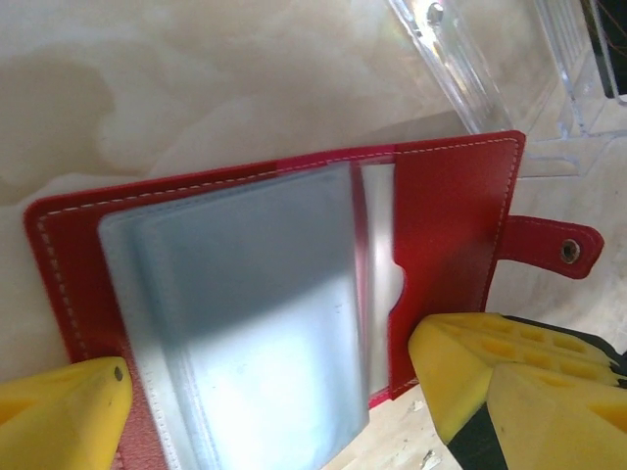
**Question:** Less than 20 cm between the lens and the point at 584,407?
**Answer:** Yep.

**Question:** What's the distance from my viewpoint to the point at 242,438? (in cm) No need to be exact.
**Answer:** Approximately 11 cm.

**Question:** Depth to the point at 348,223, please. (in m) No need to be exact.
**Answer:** Approximately 0.12 m.

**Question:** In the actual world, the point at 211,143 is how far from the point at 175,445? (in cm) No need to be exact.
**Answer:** Approximately 8 cm.

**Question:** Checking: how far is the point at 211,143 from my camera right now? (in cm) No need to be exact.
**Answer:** Approximately 10 cm.

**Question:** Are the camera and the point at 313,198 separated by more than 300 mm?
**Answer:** Nope.

